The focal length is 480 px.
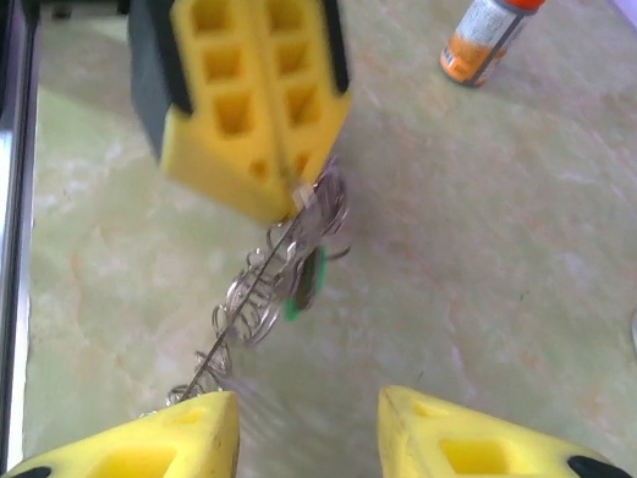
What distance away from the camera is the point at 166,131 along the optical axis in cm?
11.4

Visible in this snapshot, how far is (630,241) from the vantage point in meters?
0.429

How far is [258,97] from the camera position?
0.379 ft

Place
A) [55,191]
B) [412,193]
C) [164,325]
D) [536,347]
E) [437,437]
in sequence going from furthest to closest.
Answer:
[412,193] → [536,347] → [55,191] → [164,325] → [437,437]

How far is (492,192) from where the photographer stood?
0.409m

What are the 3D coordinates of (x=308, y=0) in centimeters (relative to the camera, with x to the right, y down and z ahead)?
(-0.3, -6.2, 12.1)

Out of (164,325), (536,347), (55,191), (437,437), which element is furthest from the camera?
(536,347)

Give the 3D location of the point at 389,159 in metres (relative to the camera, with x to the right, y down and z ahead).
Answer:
(0.058, -0.066, 0.394)

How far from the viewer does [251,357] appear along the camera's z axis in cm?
28.2

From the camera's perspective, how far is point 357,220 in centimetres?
35.4

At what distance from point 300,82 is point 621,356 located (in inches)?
14.04

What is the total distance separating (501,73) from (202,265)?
386mm

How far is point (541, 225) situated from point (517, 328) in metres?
0.105

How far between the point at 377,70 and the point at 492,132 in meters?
0.123

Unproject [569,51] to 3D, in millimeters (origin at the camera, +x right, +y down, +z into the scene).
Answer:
(297, -222, 566)

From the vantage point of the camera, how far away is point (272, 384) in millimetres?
278

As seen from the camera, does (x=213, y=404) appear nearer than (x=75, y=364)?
Yes

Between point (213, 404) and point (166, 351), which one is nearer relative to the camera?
point (213, 404)

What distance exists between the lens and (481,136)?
0.443 meters

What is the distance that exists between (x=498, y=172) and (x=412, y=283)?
0.500 feet

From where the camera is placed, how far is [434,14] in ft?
1.719

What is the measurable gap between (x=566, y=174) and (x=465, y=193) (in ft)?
0.405

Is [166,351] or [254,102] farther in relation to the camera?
[166,351]
